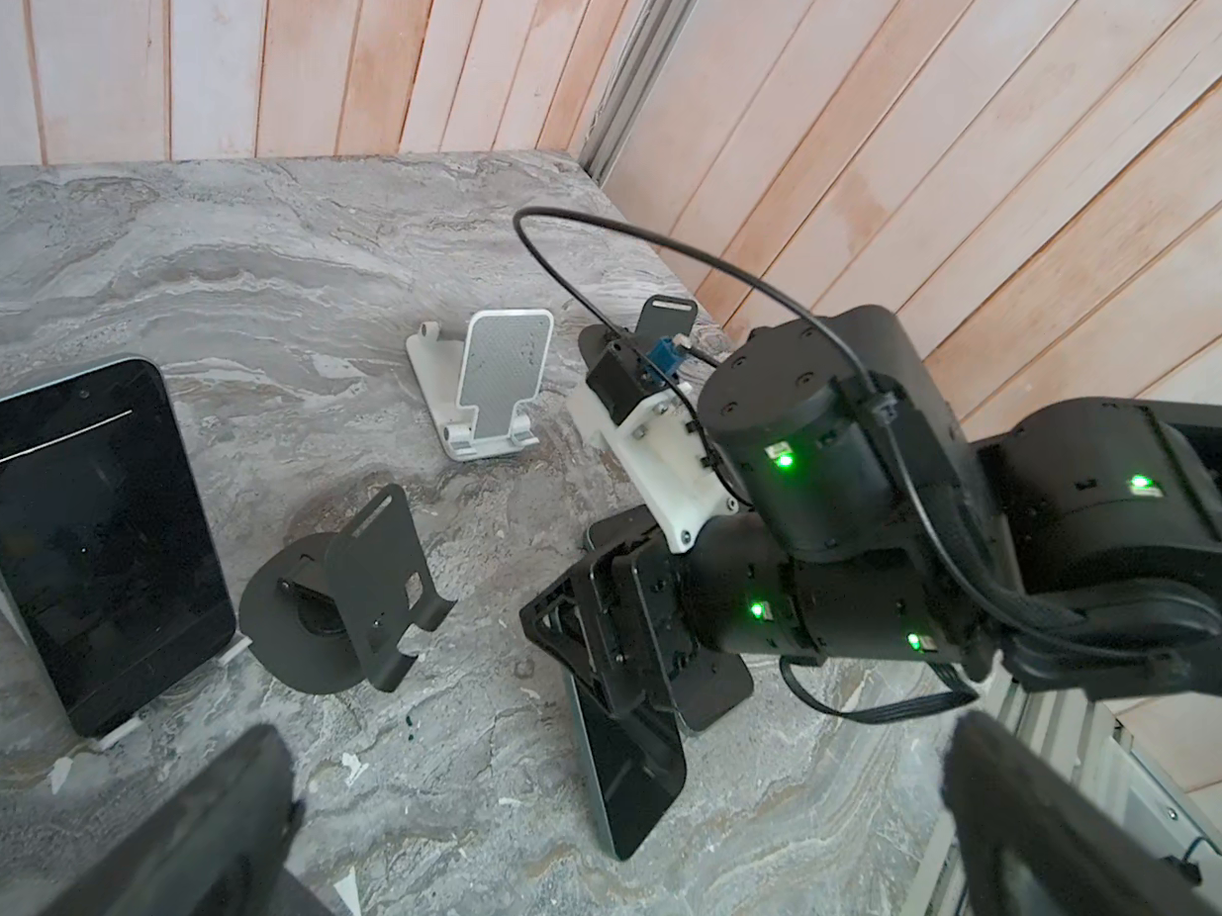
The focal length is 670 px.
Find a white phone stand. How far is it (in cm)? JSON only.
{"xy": [481, 370], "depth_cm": 44.9}
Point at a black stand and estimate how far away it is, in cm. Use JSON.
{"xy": [335, 596], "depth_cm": 30.6}
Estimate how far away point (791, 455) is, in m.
0.208
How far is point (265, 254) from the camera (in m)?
0.508
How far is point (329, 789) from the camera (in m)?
0.323
